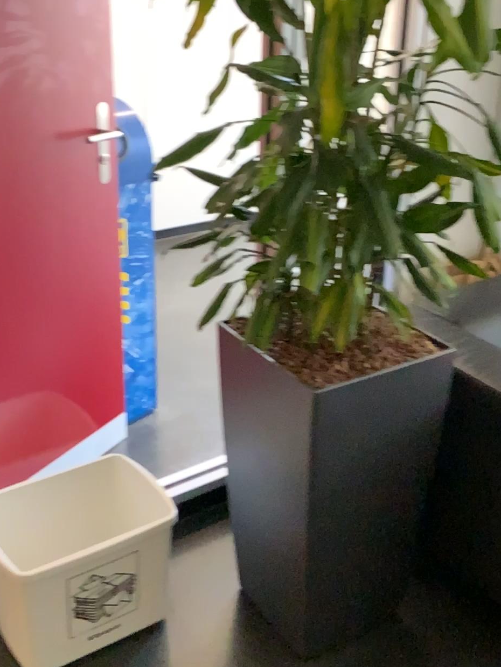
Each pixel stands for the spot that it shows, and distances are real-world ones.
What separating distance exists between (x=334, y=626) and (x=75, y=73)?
1583mm

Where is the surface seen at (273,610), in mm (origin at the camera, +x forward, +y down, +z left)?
(2067, 648, -55)

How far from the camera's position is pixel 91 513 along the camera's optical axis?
2.25m

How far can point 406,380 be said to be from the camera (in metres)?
1.87

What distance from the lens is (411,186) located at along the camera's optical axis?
5.23ft

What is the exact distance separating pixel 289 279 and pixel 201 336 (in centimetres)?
194

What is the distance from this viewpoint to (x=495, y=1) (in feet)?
8.16

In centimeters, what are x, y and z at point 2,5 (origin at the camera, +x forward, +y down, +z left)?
(204, -79, 59)

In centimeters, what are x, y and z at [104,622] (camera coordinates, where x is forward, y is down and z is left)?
(206, 67, 34)

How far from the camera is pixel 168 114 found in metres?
4.49

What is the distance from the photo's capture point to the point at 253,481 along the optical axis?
1996 millimetres

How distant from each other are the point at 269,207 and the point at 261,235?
63 millimetres

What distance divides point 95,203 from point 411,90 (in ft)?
3.89

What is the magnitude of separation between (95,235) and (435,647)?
4.88ft

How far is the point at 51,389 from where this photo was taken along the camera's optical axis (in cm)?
259

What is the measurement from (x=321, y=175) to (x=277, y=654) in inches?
46.3

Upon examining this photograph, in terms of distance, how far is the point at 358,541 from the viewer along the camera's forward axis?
2016mm

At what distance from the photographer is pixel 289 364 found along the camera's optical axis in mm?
1815
